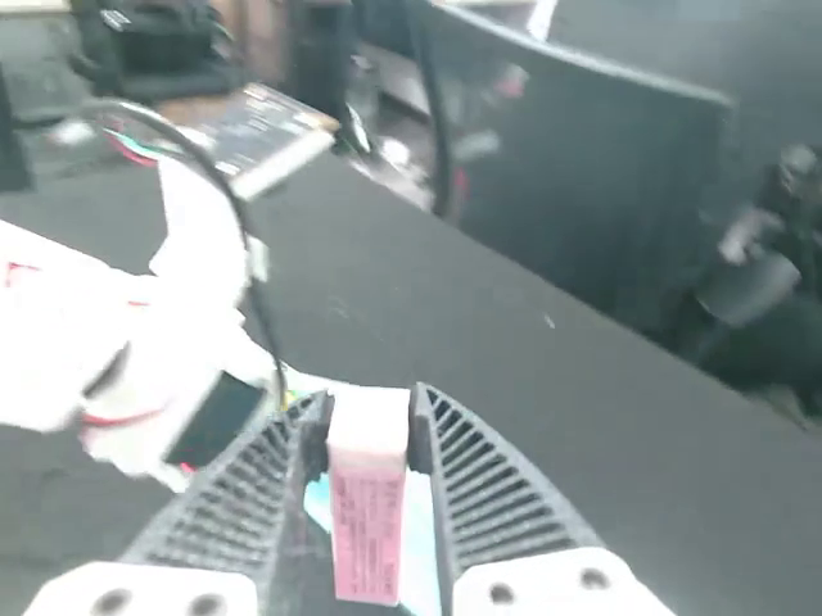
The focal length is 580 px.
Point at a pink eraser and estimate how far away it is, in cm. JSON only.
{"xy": [369, 520], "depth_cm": 12.9}
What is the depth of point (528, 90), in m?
0.66
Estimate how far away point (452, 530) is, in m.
0.09
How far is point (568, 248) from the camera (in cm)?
72.3
